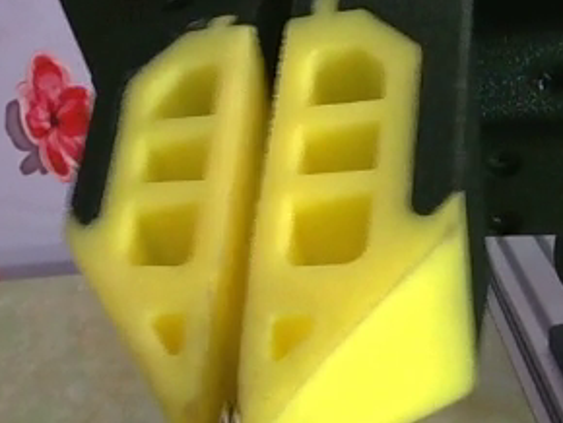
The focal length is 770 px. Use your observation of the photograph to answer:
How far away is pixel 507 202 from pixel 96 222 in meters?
0.08

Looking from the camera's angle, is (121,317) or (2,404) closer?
(121,317)

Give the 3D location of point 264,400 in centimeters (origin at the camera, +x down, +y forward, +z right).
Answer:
(2.2, 8.8, -0.2)

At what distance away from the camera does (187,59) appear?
0.12m

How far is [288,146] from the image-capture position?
104 millimetres

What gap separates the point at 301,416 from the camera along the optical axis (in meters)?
0.09

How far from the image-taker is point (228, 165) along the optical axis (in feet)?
0.35

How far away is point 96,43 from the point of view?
14.5 cm

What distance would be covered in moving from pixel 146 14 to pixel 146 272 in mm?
59

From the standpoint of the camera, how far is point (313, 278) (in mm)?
94

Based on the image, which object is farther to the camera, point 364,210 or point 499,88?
point 499,88

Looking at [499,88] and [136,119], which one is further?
[499,88]

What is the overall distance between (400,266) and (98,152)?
0.05 metres

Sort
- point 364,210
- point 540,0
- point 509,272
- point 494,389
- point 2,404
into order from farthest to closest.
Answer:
point 509,272 > point 2,404 > point 494,389 > point 540,0 > point 364,210

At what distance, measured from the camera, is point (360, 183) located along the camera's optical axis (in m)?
0.10

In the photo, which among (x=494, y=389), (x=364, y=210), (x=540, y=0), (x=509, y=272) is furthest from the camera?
(x=509, y=272)

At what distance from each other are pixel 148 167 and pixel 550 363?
0.41m

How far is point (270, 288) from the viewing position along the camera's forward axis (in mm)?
95

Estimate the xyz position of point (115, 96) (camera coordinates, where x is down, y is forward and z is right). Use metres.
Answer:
(-0.018, 0.119, -0.026)

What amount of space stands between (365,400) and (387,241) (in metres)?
0.02

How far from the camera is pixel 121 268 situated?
102 millimetres

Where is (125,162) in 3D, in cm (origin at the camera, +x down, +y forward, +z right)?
(-0.7, 11.1, -2.3)

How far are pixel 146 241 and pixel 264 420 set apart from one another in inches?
1.31
